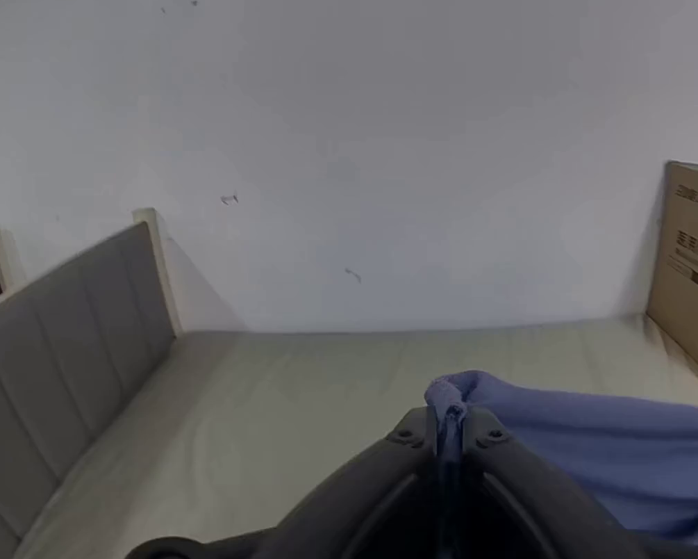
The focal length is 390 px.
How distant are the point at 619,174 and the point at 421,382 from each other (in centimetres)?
78.3

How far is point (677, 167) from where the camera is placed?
2.616 ft

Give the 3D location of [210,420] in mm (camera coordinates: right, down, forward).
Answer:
(-320, 311, 832)

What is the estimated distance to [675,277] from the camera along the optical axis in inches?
33.43

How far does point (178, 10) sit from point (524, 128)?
1007 millimetres

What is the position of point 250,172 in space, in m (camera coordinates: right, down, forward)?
(-0.273, -0.276, 1.027)

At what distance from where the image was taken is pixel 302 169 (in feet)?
3.302

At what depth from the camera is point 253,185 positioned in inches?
40.93

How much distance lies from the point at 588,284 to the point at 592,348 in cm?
22.4

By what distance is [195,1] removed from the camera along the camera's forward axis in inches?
33.91

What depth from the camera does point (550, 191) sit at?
935 millimetres

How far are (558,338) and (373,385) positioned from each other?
1.731 ft

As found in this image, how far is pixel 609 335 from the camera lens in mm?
938

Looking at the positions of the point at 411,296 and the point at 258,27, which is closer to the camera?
the point at 258,27

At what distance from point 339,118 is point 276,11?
336 millimetres

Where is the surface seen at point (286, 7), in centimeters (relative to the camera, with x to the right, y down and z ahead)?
(-19.8, -67.2, 84.7)

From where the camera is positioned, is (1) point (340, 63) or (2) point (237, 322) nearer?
(1) point (340, 63)

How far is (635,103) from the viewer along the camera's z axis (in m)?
0.797

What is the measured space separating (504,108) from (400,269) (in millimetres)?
513

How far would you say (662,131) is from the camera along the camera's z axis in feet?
2.649
